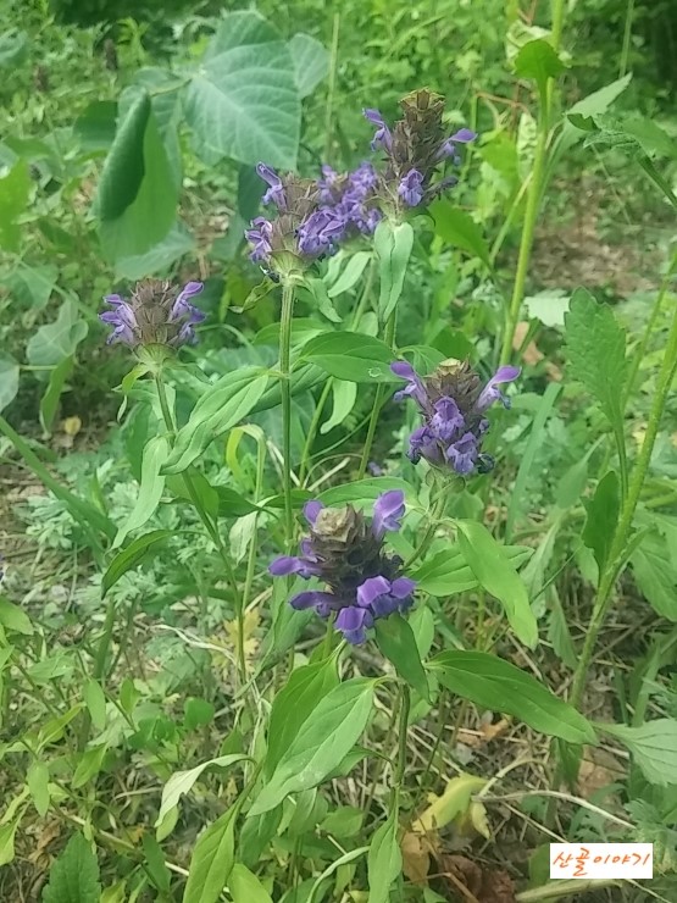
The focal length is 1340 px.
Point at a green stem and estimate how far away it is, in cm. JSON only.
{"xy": [206, 525], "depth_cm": 42.2}
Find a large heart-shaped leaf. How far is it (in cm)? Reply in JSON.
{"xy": [245, 95], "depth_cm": 61.8}
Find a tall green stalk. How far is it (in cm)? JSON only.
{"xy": [287, 404], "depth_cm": 40.4}
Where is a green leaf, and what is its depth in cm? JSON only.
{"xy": [510, 693], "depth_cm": 37.8}
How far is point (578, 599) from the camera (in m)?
0.60
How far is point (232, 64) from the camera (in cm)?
63.1
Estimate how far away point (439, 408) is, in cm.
36.9
